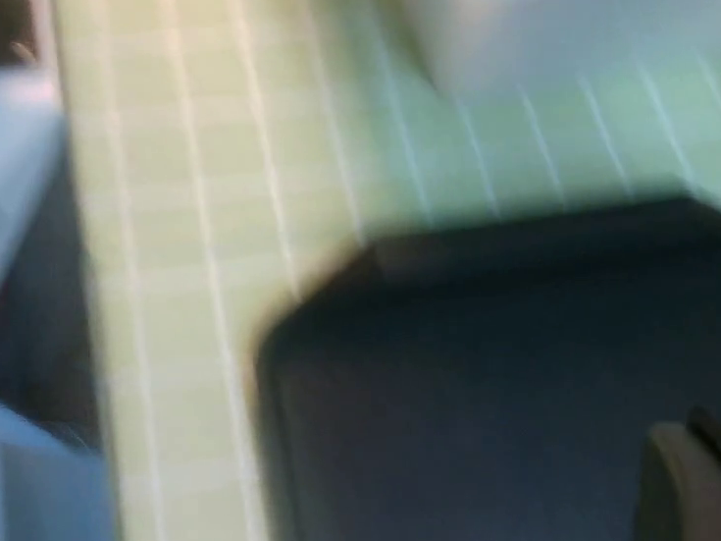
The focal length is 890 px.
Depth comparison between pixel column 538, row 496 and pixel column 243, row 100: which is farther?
Pixel column 243, row 100.
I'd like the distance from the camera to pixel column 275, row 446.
Approximately 42.7 cm.
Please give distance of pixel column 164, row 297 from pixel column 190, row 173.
Approximately 7.3 cm.
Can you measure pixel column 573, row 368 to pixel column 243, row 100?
Approximately 23.6 cm.
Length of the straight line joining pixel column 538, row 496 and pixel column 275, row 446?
Approximately 12.8 cm.
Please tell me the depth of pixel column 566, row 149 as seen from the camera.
Approximately 51.4 cm.
